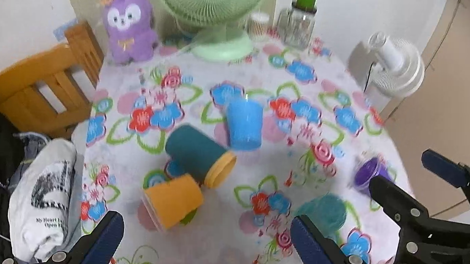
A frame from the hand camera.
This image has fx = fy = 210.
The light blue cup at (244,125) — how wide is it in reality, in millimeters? 63
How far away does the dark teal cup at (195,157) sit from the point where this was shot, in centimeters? 31.9
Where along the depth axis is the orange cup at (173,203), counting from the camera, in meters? 0.280
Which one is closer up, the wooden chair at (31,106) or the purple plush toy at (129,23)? purple plush toy
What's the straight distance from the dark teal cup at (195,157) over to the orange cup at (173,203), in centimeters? 7.9
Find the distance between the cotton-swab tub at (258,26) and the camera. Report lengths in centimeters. 50.8
